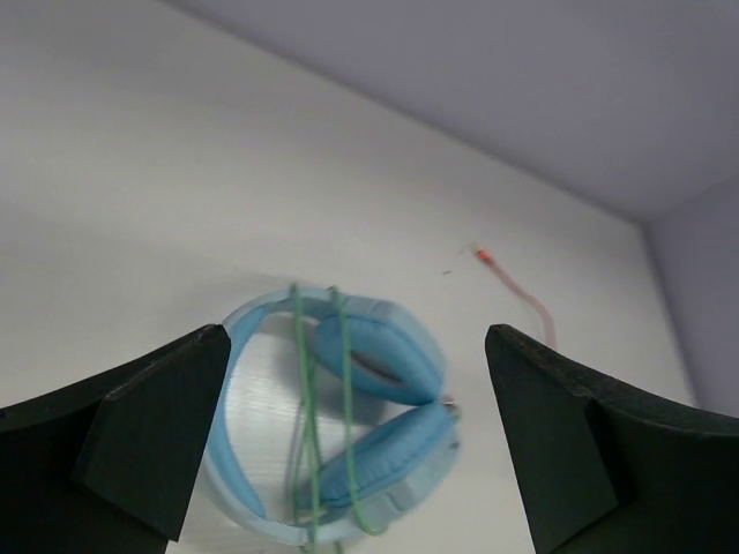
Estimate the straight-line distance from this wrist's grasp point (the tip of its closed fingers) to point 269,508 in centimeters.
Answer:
25.1

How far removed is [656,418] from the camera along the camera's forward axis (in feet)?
0.23

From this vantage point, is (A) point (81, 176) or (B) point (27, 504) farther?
(A) point (81, 176)

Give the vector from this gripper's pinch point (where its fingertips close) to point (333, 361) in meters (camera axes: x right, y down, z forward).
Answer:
(-0.028, 0.050, 0.232)

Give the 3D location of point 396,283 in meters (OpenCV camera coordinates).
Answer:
(0.026, 0.000, 0.496)

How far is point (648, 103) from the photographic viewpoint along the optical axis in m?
0.61

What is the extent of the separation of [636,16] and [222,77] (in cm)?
46.8

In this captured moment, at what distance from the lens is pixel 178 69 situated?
46.3 cm

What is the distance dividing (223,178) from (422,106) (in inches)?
11.91

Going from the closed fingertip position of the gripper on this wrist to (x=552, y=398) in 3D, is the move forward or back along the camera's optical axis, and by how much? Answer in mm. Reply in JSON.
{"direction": "back", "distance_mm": 54}

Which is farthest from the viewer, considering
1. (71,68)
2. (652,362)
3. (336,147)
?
(652,362)

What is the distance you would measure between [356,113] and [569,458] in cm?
56.0

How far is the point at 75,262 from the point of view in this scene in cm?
33.6

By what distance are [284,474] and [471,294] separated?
0.31 meters

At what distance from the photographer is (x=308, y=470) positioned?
363mm

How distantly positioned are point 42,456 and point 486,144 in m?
0.68

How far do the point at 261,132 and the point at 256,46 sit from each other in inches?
4.74

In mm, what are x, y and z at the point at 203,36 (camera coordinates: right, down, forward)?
(-190, -277, 502)

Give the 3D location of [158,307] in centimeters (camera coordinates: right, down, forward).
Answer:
(-16.9, 1.9, 35.4)

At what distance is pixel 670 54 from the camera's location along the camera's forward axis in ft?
1.79

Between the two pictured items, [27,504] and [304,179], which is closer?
[27,504]

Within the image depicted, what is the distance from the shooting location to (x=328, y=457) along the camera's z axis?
1.235 feet

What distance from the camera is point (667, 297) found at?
2.517 ft

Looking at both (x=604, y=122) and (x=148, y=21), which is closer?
(x=148, y=21)

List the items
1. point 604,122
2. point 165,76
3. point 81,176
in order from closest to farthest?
point 81,176
point 165,76
point 604,122

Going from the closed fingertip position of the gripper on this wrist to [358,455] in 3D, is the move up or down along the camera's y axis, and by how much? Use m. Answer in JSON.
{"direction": "down", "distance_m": 0.107}

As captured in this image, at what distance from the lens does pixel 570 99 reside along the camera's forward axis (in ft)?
1.98
